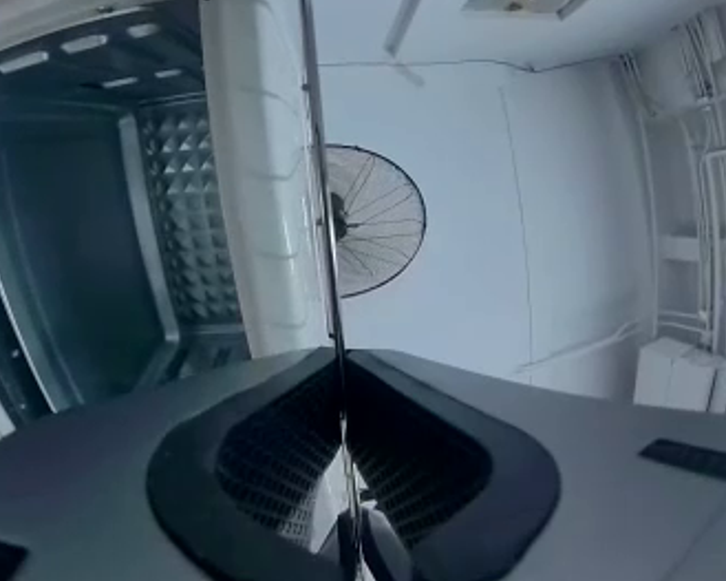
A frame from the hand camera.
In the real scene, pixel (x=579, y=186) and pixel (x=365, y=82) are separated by 5 ft, point to point.
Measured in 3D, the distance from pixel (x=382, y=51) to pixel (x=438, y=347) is 5 ft.
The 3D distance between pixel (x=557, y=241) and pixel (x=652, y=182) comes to 3 ft.
